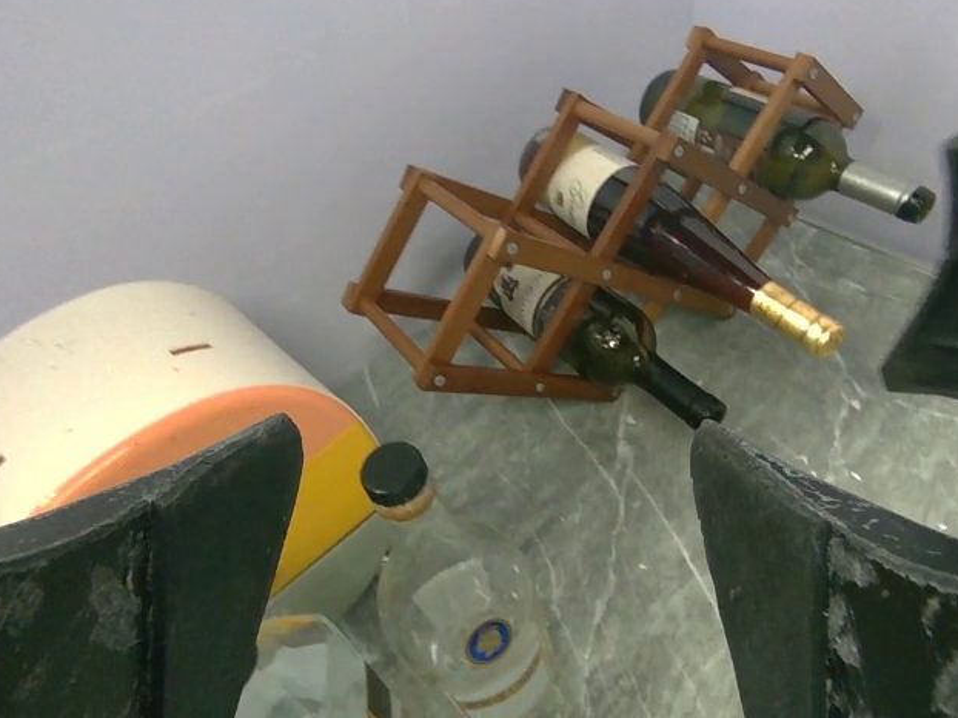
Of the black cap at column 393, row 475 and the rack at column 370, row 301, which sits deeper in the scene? the rack
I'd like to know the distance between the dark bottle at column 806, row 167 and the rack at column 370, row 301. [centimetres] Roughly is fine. 38 cm
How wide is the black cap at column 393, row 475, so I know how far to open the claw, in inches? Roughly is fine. 1 in
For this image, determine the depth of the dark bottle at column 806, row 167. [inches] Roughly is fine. 22 in
